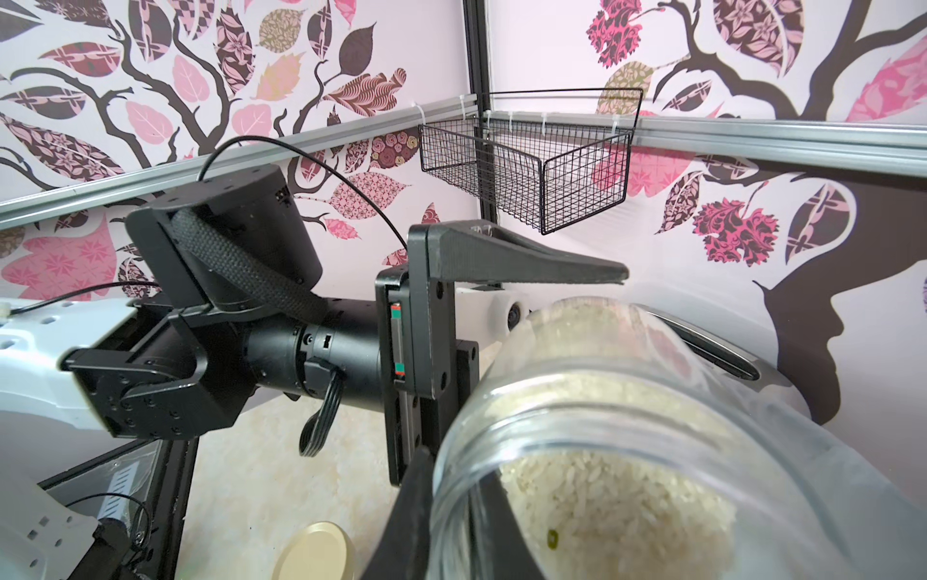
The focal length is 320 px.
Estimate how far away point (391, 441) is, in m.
0.15
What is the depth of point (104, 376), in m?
0.16
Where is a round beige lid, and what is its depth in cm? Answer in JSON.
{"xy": [316, 557], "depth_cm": 34.1}
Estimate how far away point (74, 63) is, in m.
0.43
